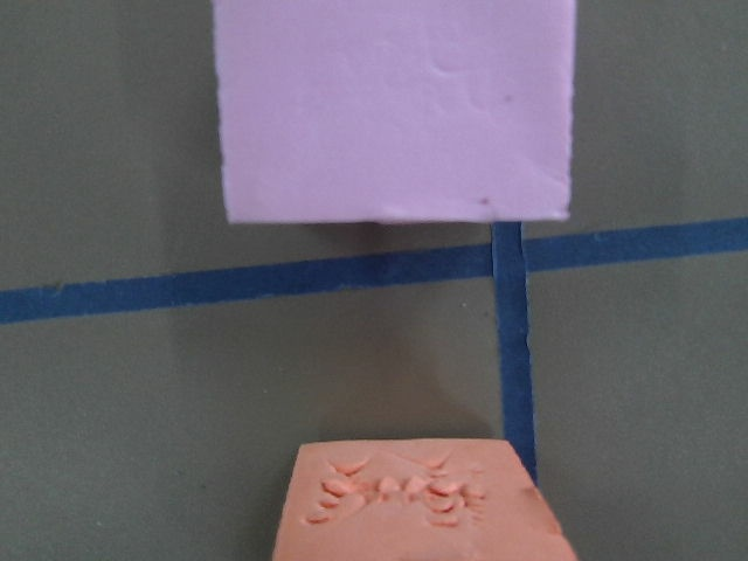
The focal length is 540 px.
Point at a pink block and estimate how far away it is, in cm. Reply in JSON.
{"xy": [396, 105], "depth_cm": 9.5}
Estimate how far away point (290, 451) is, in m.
0.168
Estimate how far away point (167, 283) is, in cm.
15.9
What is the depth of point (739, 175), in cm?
15.7
